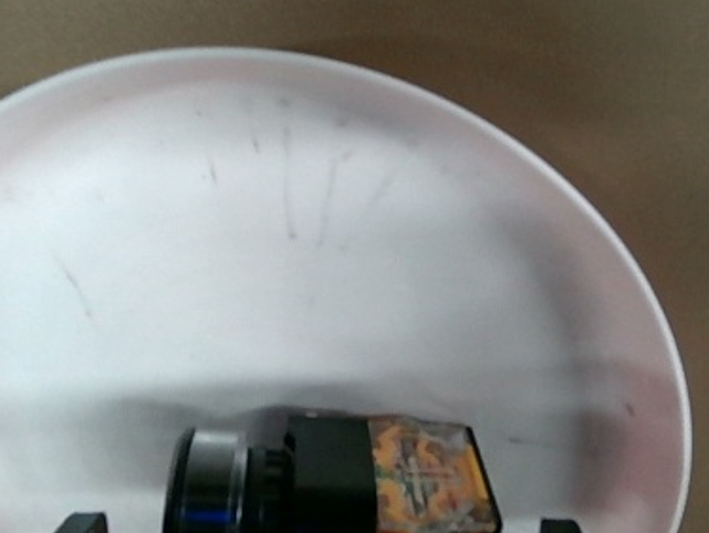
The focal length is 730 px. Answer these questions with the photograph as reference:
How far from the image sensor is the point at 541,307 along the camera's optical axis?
6.06 inches

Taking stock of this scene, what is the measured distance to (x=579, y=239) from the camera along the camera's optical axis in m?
0.141

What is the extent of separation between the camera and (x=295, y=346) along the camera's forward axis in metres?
0.168

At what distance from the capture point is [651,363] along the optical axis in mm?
147

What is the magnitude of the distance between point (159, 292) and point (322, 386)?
43 mm

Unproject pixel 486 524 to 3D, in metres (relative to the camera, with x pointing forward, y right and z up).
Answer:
(0.145, 0.027, -0.052)

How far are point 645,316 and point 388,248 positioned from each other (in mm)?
54

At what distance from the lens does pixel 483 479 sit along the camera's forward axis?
0.155 meters

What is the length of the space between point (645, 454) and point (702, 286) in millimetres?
39

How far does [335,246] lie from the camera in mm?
156

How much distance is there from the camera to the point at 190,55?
0.419 ft

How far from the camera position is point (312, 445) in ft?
0.520

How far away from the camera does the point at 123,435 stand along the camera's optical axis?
18.3cm

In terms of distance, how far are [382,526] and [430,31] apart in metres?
0.097

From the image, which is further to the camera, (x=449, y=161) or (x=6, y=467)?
(x=6, y=467)

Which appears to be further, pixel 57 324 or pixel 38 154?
pixel 57 324

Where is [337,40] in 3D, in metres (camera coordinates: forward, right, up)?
(0.143, -0.003, 0.044)

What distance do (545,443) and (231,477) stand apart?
73 millimetres

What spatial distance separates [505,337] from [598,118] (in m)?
0.050

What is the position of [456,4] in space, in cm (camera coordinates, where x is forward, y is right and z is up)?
(13.7, 1.9, 4.9)

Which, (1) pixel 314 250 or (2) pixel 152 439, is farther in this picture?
(2) pixel 152 439
